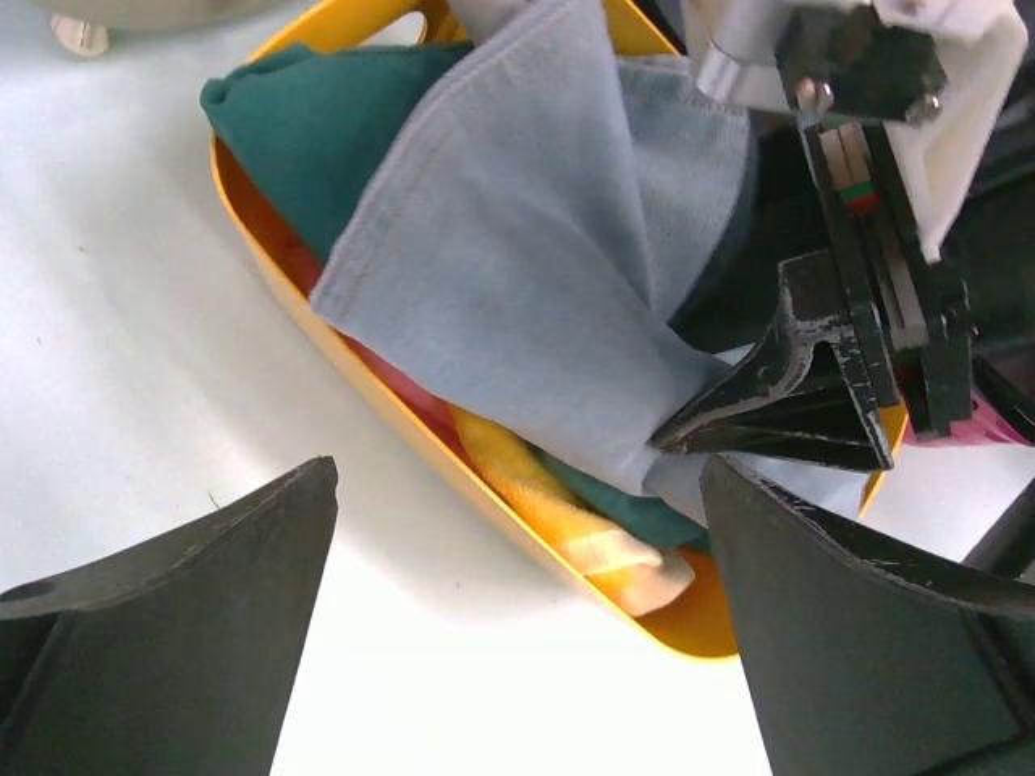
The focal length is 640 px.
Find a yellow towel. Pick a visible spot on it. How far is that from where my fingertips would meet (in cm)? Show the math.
Where the fingertips would meet: pixel (506, 469), depth: about 14.9 cm
Yellow towel: pixel (641, 577), depth: about 28.4 cm
Forward = object depth - fingertip depth = 28.4 - 14.9 = 13.5 cm
Right of the fingertips: about 5.9 cm
Down from the fingertips: about 6.4 cm
Straight-line distance = sqrt(forward^2 + right^2 + down^2) = sqrt(13.5^2 + 5.9^2 + 6.4^2) = 16.1 cm
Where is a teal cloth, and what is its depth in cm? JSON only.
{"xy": [308, 120], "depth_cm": 21.9}
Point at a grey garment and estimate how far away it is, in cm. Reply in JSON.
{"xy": [544, 210], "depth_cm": 21.4}
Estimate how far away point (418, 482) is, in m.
0.343
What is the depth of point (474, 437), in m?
0.284
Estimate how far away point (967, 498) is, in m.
0.476
